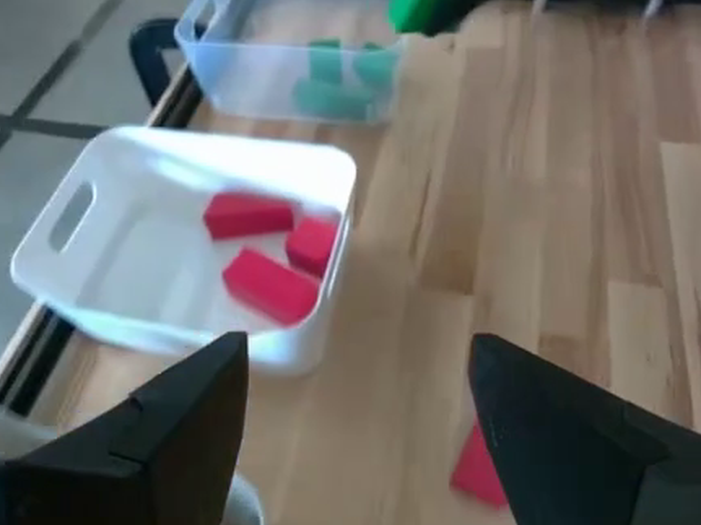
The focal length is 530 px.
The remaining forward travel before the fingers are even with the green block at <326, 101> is fifteen inches.
